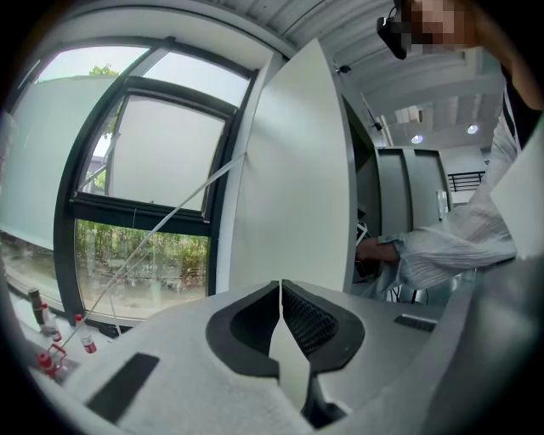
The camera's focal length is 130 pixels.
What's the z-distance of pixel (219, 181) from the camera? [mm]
686 mm.
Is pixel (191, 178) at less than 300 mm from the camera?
No.
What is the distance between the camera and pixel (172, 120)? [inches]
22.9 in.
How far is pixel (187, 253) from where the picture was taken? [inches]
26.6 in.
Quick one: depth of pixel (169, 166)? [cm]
61.0 cm.
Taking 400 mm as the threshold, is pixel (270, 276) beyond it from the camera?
No.
